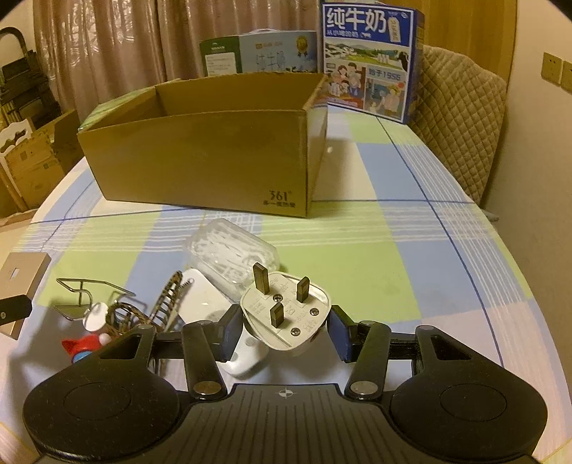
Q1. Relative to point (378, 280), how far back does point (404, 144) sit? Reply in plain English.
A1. Just about 21 cm.

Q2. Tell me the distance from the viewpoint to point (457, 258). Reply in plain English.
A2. Depth: 25 cm.

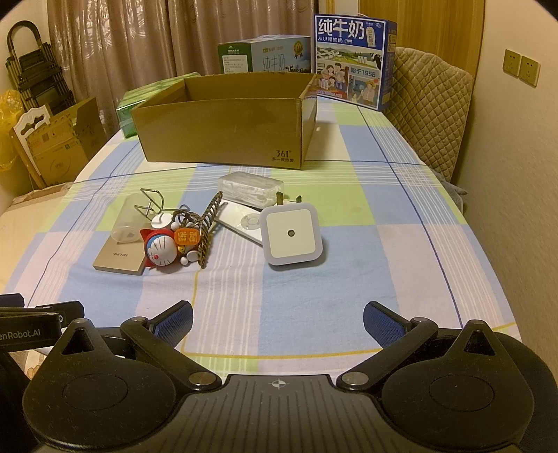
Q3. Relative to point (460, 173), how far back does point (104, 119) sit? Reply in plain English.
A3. Just about 61 cm.

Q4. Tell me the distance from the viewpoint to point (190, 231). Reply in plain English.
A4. Depth: 29 cm.

